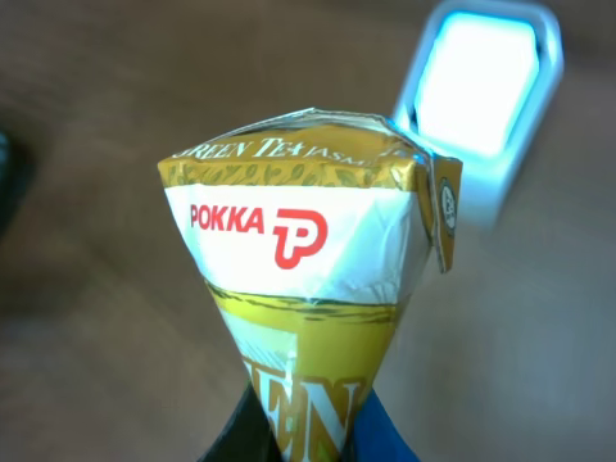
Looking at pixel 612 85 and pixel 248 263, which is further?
pixel 612 85

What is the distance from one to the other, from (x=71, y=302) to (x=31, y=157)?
0.762 feet

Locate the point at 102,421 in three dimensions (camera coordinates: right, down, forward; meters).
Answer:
(-0.193, 0.178, 0.388)

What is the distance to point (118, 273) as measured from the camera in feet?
1.430

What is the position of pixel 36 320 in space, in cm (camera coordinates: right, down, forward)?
(-29.9, 9.8, 45.7)

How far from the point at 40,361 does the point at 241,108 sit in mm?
343

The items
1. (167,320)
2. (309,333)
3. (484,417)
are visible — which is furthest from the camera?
(167,320)

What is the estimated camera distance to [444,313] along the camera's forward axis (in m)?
0.315

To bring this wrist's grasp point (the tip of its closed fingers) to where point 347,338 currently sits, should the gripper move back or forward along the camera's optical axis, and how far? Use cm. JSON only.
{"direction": "back", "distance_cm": 3.1}

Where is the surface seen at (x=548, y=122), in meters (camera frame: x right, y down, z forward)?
(0.194, -0.088, 0.332)

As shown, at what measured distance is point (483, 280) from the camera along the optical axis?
1.026 feet

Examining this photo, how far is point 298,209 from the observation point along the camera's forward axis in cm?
6.4

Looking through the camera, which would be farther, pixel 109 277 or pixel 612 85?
pixel 109 277

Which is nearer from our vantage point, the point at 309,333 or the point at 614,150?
the point at 309,333

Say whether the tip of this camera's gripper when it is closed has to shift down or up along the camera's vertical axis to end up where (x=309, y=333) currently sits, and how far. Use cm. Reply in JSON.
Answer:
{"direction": "up", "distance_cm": 1.9}

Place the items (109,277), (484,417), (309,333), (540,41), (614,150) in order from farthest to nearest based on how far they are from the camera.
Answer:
(109,277) → (614,150) → (484,417) → (540,41) → (309,333)

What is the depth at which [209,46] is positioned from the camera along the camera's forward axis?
497 millimetres

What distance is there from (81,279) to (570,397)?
0.460m

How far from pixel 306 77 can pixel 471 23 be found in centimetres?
18.9

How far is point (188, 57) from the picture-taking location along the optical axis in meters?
0.504

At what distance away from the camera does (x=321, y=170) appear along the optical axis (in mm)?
63

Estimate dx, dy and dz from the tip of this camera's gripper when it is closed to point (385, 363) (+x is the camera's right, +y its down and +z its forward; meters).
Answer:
(0.059, 0.067, 0.224)

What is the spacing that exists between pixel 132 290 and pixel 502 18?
0.397 m

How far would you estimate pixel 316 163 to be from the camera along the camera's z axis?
0.211ft

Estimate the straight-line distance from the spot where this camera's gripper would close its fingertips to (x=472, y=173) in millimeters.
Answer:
227

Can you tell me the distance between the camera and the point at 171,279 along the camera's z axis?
41.1cm

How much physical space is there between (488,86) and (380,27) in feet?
0.610
